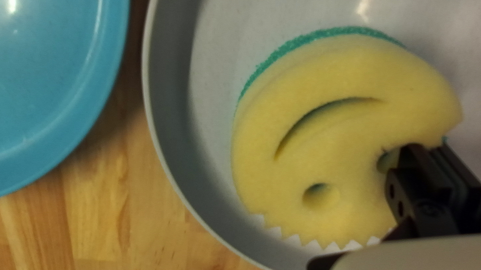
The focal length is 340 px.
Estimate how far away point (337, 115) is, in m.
0.137
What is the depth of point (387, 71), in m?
0.127
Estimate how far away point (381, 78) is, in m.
0.128
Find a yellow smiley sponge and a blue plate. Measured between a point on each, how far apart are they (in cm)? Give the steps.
Yellow smiley sponge: at (346, 99), depth: about 13.9 cm
Blue plate: at (51, 41), depth: about 14.7 cm
Gap in the image plane: about 12.7 cm
Depth gap = 14.7 - 13.9 = 0.8 cm
Distance = sqrt(gap in the image plane^2 + depth gap^2) = sqrt(12.7^2 + 0.8^2) = 12.7 cm
